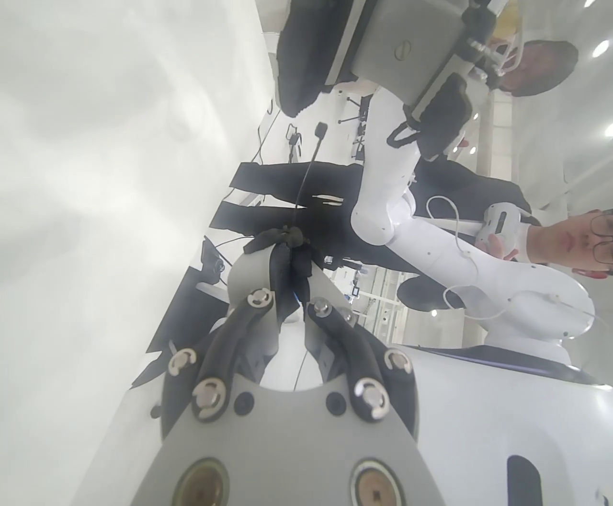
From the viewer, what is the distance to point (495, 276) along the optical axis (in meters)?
0.37

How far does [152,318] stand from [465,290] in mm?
555

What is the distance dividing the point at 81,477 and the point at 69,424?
0.10 meters

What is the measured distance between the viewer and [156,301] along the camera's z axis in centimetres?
31.5

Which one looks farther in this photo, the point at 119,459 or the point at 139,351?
the point at 119,459

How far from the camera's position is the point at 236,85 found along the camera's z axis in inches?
14.44

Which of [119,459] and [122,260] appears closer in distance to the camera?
[122,260]

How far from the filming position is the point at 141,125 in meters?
0.24

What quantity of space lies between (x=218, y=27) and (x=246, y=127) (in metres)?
0.14

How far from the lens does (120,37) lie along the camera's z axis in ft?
0.68

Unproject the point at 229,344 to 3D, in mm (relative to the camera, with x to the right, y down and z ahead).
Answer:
(-21, 30, 68)

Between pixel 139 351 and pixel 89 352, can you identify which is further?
pixel 139 351

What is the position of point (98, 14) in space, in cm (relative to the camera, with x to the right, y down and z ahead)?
(-17.4, -20.9, 18.8)

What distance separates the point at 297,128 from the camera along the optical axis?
221.4 centimetres

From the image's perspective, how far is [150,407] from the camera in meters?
1.24

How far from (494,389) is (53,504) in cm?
55.2

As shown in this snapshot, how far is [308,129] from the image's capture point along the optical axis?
8.137 feet
